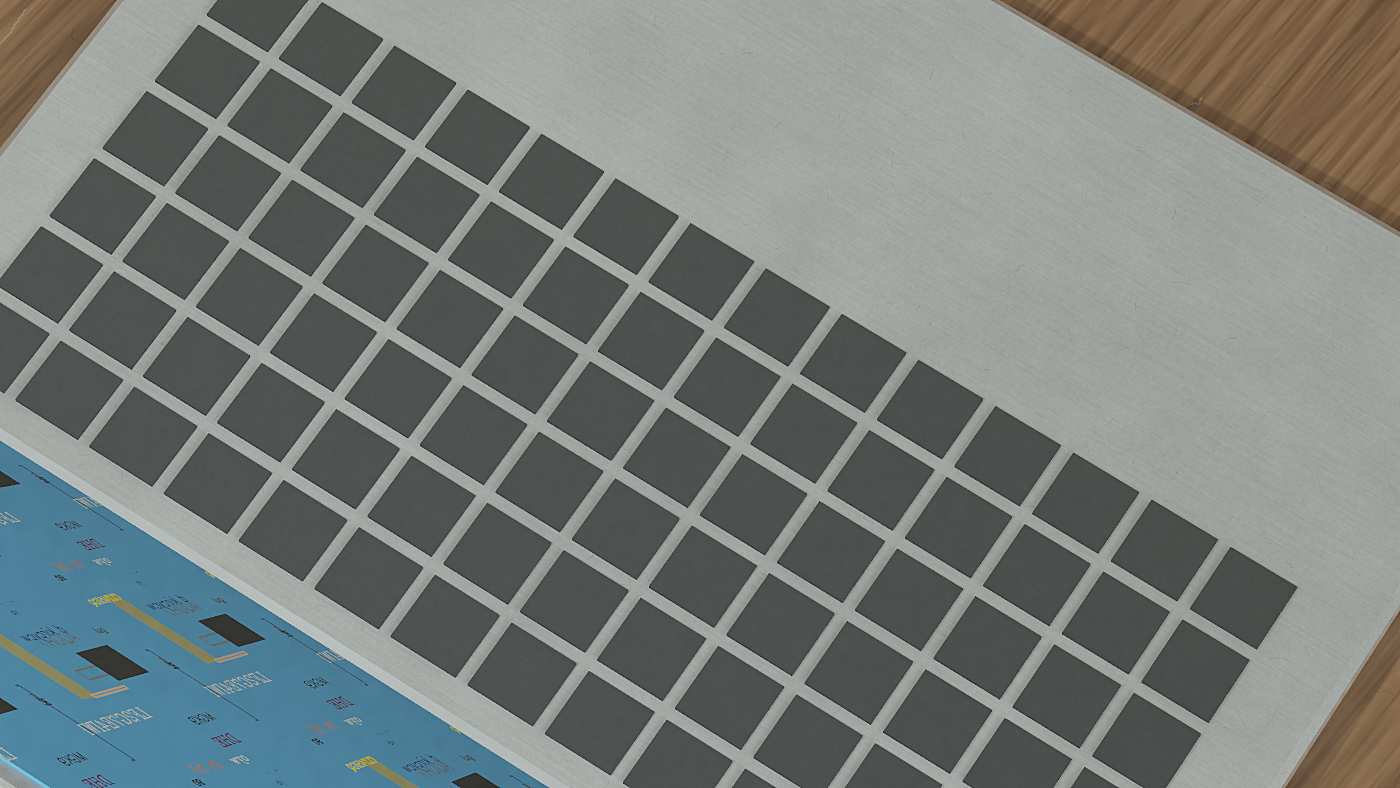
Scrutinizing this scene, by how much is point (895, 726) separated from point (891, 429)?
0.065m

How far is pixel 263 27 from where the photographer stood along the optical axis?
3.592 ft

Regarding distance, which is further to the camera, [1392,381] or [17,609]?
[1392,381]

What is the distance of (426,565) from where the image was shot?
3.438 ft

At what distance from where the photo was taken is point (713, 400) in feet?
3.481

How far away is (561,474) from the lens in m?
1.055

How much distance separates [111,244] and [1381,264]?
0.877ft

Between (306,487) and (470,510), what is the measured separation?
0.034m

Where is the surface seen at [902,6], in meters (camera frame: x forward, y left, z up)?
(1.098, -0.044, 0.083)

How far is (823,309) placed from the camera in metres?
1.069

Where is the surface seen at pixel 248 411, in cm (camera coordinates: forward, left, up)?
(106.0, 9.4, -0.4)

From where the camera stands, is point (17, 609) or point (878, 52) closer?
point (17, 609)

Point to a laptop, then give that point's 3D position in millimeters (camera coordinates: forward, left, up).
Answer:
[673,407], at (1062, 6, -3)

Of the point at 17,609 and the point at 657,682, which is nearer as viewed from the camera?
the point at 17,609

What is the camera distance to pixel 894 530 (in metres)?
1.051

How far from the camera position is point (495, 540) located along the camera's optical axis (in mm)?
1049

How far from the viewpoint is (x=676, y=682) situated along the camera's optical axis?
1.038m

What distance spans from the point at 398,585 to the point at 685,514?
0.200ft
